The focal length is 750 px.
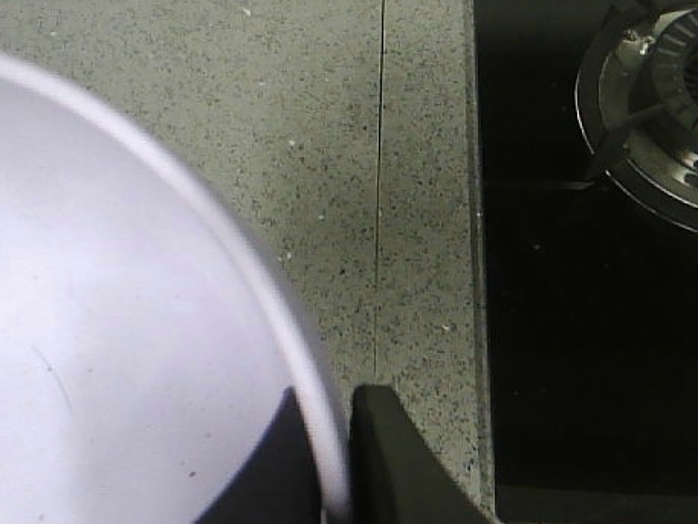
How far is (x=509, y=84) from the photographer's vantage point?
0.463 m

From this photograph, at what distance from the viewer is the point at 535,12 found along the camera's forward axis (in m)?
0.491

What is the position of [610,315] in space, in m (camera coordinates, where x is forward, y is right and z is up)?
(0.399, 0.137, -0.028)

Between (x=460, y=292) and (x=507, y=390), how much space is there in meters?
0.057

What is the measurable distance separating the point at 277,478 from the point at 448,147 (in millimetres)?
375

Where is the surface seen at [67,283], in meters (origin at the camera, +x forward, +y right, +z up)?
(0.158, -0.059, -0.005)

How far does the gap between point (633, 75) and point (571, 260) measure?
0.131 metres

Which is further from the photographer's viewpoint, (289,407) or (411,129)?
(411,129)

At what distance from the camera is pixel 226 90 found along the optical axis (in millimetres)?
467

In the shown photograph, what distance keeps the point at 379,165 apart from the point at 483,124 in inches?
2.70

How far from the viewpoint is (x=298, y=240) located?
0.417 m

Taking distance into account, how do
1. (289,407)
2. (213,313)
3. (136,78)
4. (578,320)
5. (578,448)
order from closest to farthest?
(289,407) → (213,313) → (578,448) → (578,320) → (136,78)

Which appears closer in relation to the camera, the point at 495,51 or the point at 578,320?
the point at 578,320

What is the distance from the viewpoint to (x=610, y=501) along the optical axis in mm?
356

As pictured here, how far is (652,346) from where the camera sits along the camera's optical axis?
1.282 feet

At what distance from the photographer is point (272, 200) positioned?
16.90 inches

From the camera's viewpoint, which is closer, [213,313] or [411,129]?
[213,313]

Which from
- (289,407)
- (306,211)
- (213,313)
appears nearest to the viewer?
(289,407)

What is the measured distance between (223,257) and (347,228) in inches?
11.39

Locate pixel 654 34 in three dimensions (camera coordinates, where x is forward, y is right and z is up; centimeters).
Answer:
(46.8, 18.9, 14.1)

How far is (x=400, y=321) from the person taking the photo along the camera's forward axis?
0.395 metres

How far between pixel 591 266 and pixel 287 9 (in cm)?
25.6

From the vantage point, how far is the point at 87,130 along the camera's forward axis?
127 millimetres
